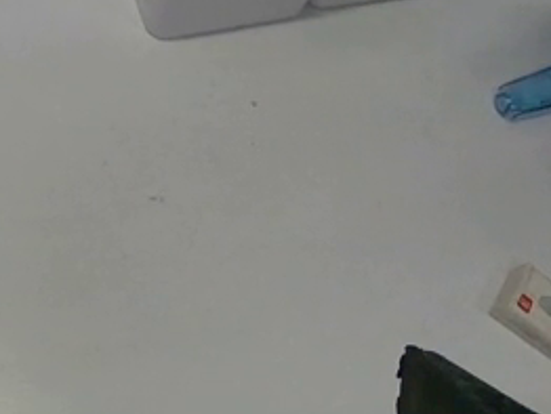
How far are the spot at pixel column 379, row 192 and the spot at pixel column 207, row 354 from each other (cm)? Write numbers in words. Thirteen centimetres
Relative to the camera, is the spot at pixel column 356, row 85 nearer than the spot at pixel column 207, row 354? No
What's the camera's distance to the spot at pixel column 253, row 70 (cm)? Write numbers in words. Forty-four centimetres
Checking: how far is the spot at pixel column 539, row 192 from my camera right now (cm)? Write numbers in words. Forty-eight centimetres
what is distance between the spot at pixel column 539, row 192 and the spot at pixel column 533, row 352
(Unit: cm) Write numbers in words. Nine centimetres
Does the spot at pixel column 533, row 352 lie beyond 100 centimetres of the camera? No
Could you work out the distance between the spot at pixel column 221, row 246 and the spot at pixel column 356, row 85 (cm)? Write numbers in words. Twelve centimetres
